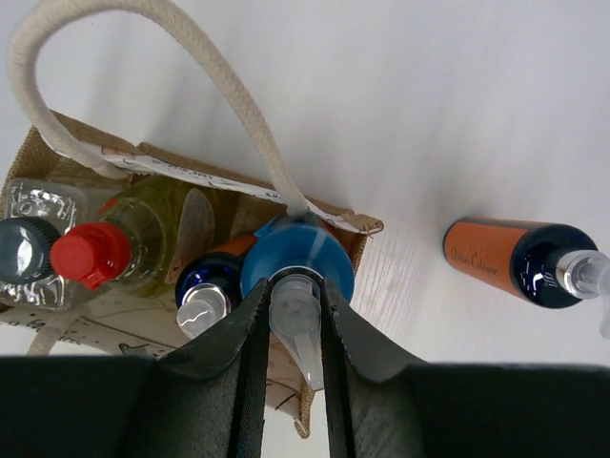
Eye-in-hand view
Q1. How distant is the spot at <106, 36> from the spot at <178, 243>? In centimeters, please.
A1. 25.2 centimeters.

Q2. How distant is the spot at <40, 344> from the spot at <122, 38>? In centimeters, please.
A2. 28.9 centimeters.

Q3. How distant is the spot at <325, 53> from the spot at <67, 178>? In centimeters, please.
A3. 24.8 centimeters.

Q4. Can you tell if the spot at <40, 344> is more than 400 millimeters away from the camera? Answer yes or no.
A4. No.

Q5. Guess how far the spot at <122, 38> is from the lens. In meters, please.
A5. 0.352 meters.

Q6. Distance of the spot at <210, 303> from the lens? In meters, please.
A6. 0.189 meters.

